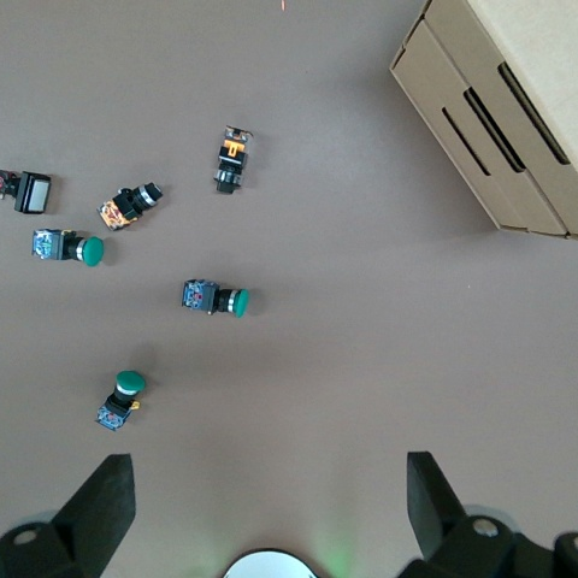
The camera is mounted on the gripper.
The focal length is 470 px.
The cardboard box at [552, 101] is on the left or the right of the end effector? Tell me briefly.
The cardboard box at [552, 101]? right.
How much do I need to move up or down, in my own frame, to center the gripper on the cardboard box at [552, 101]? Roughly is fine. Answer in a sentence.
Move 7 in up.
